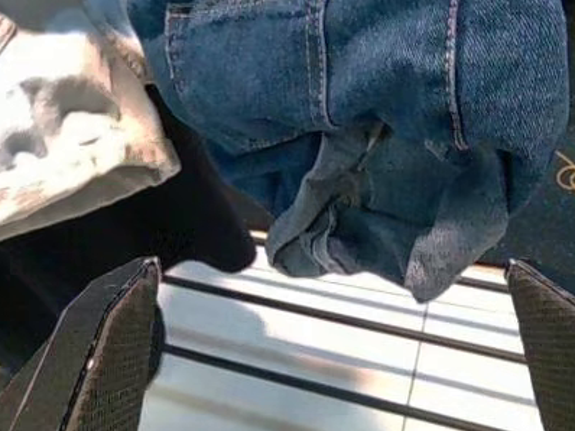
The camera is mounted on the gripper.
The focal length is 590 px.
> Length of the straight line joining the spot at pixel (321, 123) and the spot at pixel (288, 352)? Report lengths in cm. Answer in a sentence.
From the spot at pixel (321, 123) to the spot at pixel (288, 352) it is 71.5 cm.
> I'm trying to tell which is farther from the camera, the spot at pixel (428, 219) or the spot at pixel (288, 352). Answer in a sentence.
Depth comparison of the spot at pixel (428, 219) and the spot at pixel (288, 352): the farther is the spot at pixel (288, 352).
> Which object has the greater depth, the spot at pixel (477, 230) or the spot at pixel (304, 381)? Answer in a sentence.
Of the spot at pixel (477, 230) and the spot at pixel (304, 381), the one sitting further away is the spot at pixel (304, 381).
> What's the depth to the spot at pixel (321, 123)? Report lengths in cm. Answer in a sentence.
The depth at the spot at pixel (321, 123) is 26.3 cm.
